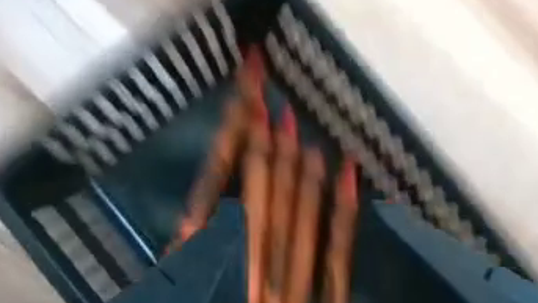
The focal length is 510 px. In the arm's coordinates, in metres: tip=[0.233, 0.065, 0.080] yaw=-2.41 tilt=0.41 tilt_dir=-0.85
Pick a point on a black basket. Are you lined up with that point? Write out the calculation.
Black basket: at (88, 190)
Going straight down, the gripper lands at: (293, 194)
Gap right in the picture: about -0.078 m
Gap up in the picture: about 0.001 m
Picture right, in the arm's axes = (cos(yaw), sin(yaw)) = (cos(-2.41), sin(-2.41)) = (-0.744, -0.668)
Picture up, in the arm's axes = (-sin(yaw), cos(yaw)) = (0.668, -0.744)
Move = gap right * picture right + gap up * picture up = -0.078 * (-0.744, -0.668) + 0.001 * (0.668, -0.744) = (0.059, 0.051) m
Goal = tip + move = (0.233, 0.065) + (0.059, 0.051) = (0.292, 0.116) m
Length of the move = sqrt(0.059^2 + 0.051^2) = 0.078 m
Lined up (within 0.02 m)? 0.078 >= 0.02, so no
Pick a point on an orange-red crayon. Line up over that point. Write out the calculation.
Orange-red crayon: at (311, 182)
Going straight down, the gripper lands at: (293, 194)
Gap right in the picture: about 0.008 m
Gap up in the picture: about 0.004 m
Picture right, in the arm's axes = (cos(yaw), sin(yaw)) = (cos(-2.41), sin(-2.41)) = (-0.744, -0.668)
Picture up, in the arm's axes = (-sin(yaw), cos(yaw)) = (0.668, -0.744)
Move = gap right * picture right + gap up * picture up = 0.008 * (-0.744, -0.668) + 0.004 * (0.668, -0.744) = (-0.003, -0.008) m
Goal = tip + move = (0.233, 0.065) + (-0.003, -0.008) = (0.230, 0.057) m
Length of the move = sqrt((-0.003)^2 + (-0.008)^2) = 0.009 m
Lined up to begin with (within 0.02 m)? 0.009 < 0.02, so yes
